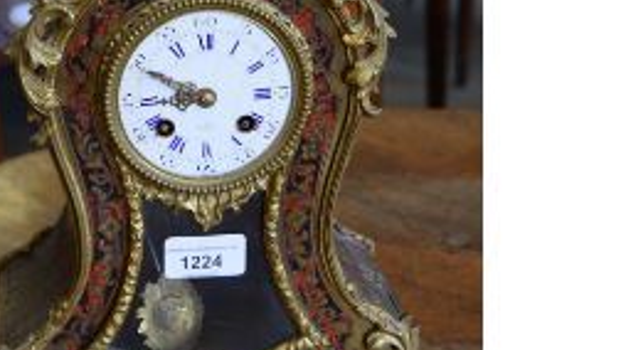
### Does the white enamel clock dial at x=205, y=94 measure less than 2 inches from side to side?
No.

